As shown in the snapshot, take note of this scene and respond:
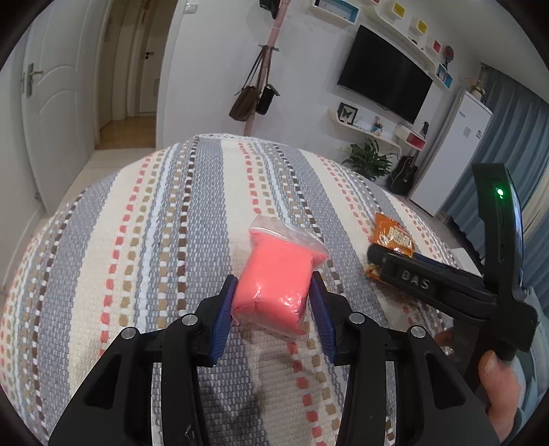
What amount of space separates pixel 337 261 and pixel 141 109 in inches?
128.95

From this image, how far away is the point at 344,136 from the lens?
1786mm

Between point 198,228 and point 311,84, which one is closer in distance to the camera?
point 198,228

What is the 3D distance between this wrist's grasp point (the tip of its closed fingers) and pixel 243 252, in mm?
51

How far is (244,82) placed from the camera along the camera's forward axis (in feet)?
4.223

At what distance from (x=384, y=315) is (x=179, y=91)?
67.68 inches

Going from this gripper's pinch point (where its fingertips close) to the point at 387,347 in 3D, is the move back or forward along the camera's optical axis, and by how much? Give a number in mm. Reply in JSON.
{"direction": "back", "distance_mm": 69}

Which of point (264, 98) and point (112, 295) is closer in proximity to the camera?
point (112, 295)

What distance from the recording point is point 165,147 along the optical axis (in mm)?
1517

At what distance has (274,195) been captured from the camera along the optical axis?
0.759 feet

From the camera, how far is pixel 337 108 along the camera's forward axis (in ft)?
5.154

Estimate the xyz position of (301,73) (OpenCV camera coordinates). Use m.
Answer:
(0.204, -1.189, 1.304)

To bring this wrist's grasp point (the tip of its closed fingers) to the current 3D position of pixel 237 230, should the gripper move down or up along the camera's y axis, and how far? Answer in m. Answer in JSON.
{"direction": "up", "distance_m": 0.032}

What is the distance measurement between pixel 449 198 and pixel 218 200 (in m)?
3.076

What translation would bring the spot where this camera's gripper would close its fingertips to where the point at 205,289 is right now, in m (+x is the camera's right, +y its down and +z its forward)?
(-0.050, 0.010, 0.012)

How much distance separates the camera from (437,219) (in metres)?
2.248

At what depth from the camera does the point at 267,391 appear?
104 millimetres

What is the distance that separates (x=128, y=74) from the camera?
5.619 feet

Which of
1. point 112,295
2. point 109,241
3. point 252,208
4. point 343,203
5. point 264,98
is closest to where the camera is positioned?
point 112,295

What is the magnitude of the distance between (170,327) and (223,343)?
24 millimetres

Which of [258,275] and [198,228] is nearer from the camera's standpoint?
[258,275]

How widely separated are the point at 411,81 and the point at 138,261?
235.8 centimetres

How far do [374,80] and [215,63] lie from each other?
1.304 meters

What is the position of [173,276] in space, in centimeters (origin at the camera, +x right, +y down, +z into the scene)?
(-7.5, 3.6, 14.1)

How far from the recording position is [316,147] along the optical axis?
183.2cm

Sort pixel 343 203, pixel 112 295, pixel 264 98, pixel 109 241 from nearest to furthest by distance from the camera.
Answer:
pixel 112 295 → pixel 109 241 → pixel 343 203 → pixel 264 98

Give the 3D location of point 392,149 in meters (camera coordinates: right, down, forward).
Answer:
(1.319, -0.870, 1.987)
